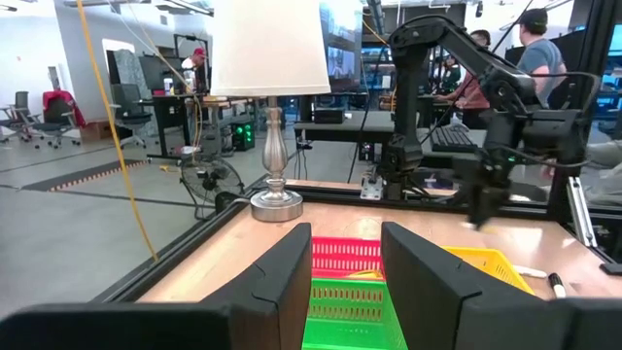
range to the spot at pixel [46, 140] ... 5.39m
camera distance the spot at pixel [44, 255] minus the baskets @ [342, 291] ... 1.85m
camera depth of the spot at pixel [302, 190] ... 1.01m
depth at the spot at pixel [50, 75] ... 5.01m
